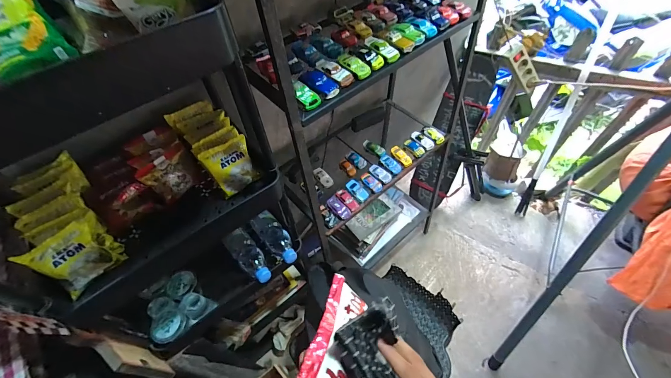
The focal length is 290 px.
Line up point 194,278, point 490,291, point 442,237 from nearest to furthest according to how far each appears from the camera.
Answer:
1. point 194,278
2. point 490,291
3. point 442,237

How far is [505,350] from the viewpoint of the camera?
112.2cm

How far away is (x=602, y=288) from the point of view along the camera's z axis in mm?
1333

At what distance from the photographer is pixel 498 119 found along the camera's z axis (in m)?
1.551

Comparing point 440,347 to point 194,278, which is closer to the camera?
point 194,278

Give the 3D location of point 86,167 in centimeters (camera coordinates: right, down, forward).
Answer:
(-50.6, -4.4, 59.8)

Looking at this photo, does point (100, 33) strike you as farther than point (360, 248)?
No

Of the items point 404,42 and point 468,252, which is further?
point 468,252

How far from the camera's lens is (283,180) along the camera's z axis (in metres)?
0.913

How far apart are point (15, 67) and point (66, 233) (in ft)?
0.863

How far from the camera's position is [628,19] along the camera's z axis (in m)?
1.805

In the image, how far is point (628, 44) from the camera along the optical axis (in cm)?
107.6

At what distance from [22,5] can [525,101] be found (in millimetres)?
2688

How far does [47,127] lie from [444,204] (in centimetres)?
161.3

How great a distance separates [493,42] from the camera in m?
1.245

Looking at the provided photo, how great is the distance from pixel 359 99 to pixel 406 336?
78.6 cm

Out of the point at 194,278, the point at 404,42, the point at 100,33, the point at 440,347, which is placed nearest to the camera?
the point at 100,33

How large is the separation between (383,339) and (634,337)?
1594mm

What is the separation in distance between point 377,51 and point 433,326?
771 millimetres

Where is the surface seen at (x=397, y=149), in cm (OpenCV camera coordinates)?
(20.3, -13.0, 96.4)

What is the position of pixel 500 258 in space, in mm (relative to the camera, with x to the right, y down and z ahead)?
(796, 337, 1418)

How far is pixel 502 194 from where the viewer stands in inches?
63.88

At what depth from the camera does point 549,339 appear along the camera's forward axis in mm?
1200
